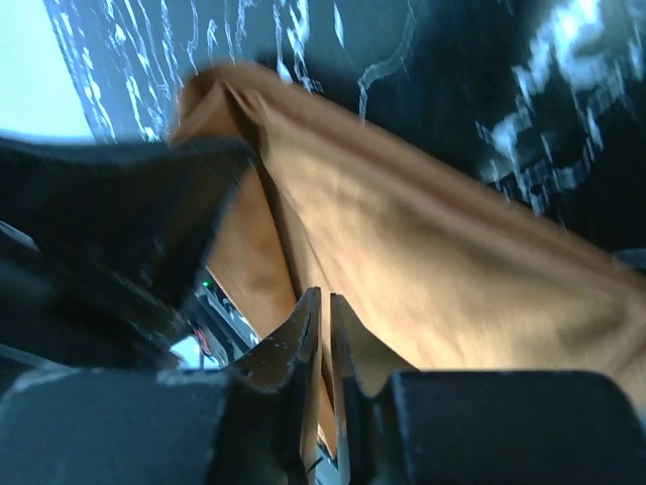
more distant of point (136, 60) / point (1, 153)	Point (136, 60)
est. distance point (121, 404) to point (1, 153)	8.7cm
depth at point (224, 329)	43.0cm
